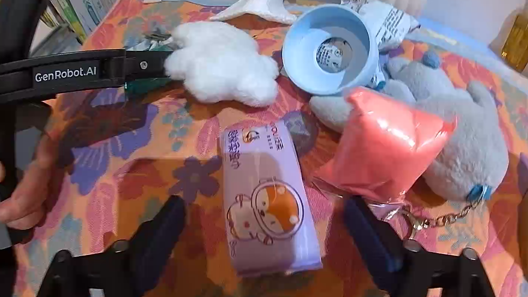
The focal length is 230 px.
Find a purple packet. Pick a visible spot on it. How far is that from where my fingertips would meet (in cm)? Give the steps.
Where the fingertips would meet: at (265, 198), depth ≈ 12.9 cm
Purple packet: at (271, 234), depth ≈ 9.3 cm
Forward = object depth − fingertip depth = 9.3 − 12.9 = -3.6 cm
Right of the fingertips ≈ 0.3 cm
Down from the fingertips ≈ 0.6 cm
Straight-line distance = √(forward² + right² + down²) = √((-3.6)² + 0.3² + 0.6²) = 3.7 cm
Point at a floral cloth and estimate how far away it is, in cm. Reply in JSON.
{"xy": [127, 155], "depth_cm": 14.7}
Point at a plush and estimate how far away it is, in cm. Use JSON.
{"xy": [218, 61], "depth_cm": 13.7}
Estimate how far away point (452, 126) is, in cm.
6.6
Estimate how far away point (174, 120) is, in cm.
16.2
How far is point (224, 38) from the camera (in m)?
0.152
